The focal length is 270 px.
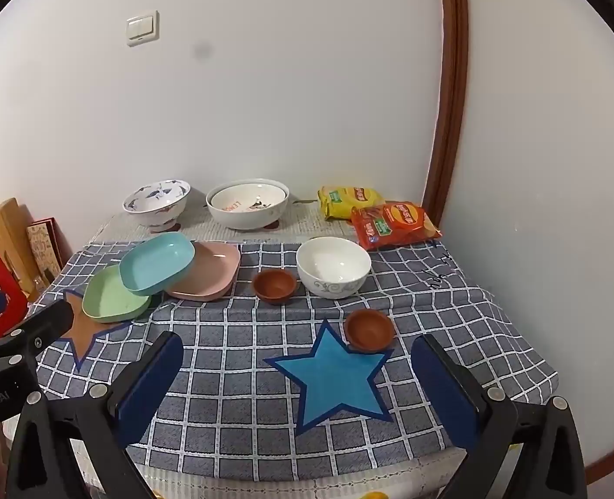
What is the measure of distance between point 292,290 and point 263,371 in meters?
0.13

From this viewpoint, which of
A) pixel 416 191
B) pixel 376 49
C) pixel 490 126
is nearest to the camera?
pixel 490 126

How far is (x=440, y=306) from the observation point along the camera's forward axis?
16.47 inches

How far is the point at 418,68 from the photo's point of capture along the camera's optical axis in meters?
0.56

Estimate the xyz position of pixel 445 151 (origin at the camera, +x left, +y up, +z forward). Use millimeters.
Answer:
(-397, 280, 659)

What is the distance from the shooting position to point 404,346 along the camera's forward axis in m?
0.35

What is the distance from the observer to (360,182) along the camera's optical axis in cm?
73.8

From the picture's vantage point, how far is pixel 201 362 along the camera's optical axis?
1.055 ft

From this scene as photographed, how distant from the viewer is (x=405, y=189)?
2.509 feet

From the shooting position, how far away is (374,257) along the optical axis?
1.748 ft

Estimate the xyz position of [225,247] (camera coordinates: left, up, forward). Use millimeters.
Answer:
(154, 4, 496)

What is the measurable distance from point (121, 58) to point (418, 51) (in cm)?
78.3

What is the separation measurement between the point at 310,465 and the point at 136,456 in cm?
20.5

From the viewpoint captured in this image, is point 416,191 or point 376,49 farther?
point 416,191

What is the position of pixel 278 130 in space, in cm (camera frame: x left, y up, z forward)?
(7.0, 30.1, 63.2)

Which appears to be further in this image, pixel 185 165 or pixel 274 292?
pixel 185 165

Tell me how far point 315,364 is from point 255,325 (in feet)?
0.34

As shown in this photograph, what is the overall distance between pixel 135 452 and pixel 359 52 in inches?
34.28

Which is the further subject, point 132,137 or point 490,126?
point 132,137

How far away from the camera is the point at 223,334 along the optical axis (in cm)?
36.2

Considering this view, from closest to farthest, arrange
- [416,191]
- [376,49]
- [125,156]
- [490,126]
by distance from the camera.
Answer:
[490,126], [376,49], [125,156], [416,191]

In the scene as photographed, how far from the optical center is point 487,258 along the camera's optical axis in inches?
22.05

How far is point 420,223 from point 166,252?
20.54 inches
